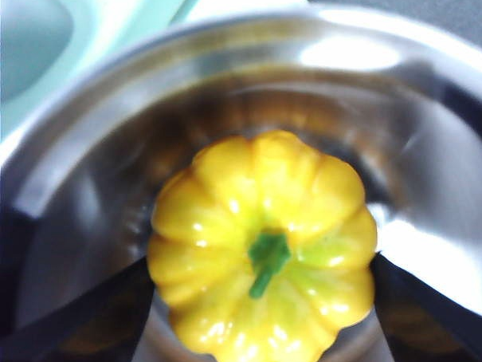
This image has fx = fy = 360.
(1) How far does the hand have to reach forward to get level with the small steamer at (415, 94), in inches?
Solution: The small steamer at (415, 94) is 0.7 inches ahead.
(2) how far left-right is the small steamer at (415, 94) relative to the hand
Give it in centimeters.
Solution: It's 5.0 centimeters to the right.
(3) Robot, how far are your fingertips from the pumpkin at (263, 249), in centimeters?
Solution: 2.6 centimeters away.
